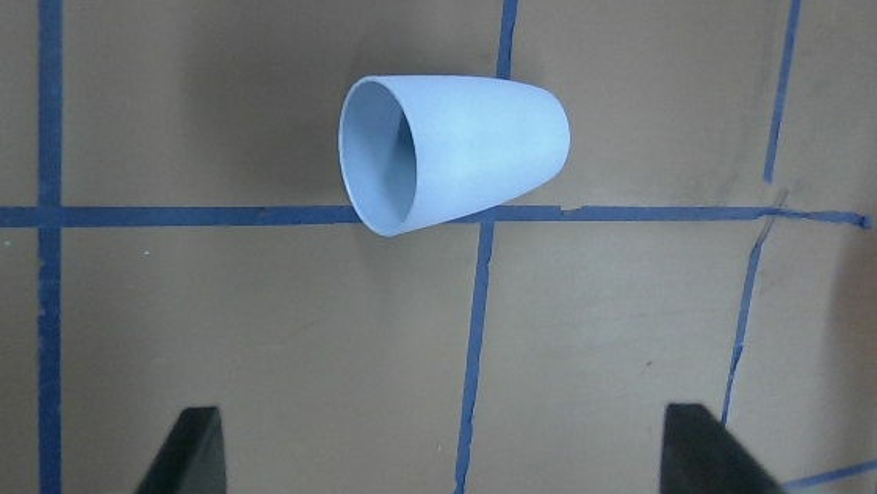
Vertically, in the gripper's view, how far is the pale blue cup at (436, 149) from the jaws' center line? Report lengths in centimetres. up: 4.4 cm
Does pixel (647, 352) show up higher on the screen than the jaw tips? yes
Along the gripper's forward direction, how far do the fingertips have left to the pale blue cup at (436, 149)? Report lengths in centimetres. 20.1 cm
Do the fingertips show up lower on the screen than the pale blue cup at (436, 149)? yes
